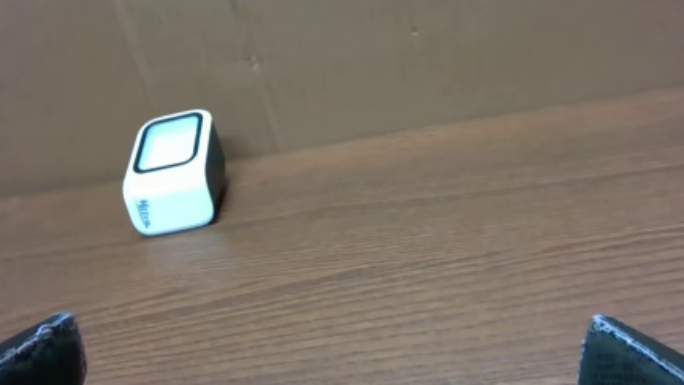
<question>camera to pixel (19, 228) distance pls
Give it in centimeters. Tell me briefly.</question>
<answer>Looks like 63.6 centimetres.</answer>
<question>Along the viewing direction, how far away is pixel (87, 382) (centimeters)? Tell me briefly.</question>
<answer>Approximately 37.7 centimetres.</answer>
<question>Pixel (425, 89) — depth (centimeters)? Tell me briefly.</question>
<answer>Estimated at 60.8 centimetres.</answer>
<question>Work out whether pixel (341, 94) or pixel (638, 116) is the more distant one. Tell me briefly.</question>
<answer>That would be pixel (341, 94).</answer>
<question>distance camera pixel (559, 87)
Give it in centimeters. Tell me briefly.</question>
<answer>About 59.2 centimetres.</answer>
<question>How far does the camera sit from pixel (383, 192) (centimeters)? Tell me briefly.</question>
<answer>Roughly 52.0 centimetres from the viewpoint.</answer>
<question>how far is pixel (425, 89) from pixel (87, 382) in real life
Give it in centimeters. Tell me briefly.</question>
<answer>I get 44.9 centimetres.</answer>
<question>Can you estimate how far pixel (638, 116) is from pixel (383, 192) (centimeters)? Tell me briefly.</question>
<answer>roughly 28.1 centimetres</answer>
